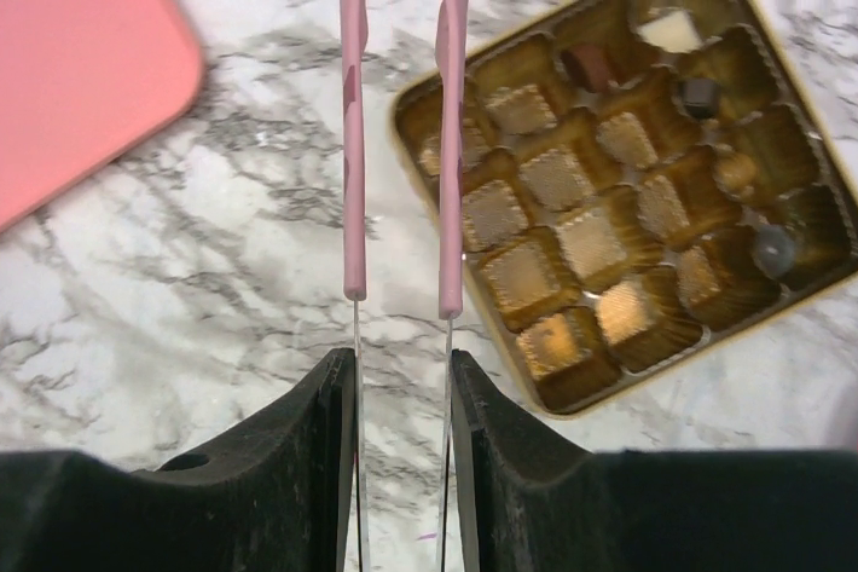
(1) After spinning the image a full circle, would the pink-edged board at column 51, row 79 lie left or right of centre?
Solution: left
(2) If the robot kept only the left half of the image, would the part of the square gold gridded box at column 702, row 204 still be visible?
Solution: no
